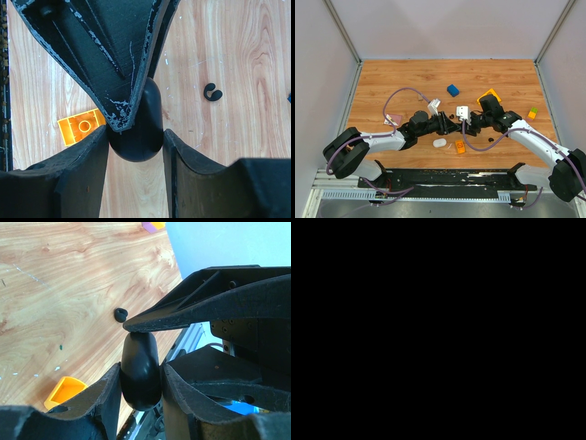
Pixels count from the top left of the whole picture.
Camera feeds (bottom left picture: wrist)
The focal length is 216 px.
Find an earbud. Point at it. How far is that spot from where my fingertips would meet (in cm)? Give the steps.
Where the fingertips would meet: pixel (141, 368), depth: about 14.9 cm
Earbud: pixel (140, 376), depth: about 12.0 cm
Ahead = object depth - fingertip depth = 12.0 - 14.9 = -2.9 cm
Right of the fingertips: about 0.0 cm
Down from the fingertips: about 0.1 cm
Straight-line distance = sqrt(ahead^2 + right^2 + down^2) = sqrt((-2.9)^2 + 0.0^2 + 0.1^2) = 2.9 cm
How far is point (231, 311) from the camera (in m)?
0.122
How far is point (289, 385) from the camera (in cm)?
12.9
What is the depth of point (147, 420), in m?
0.383
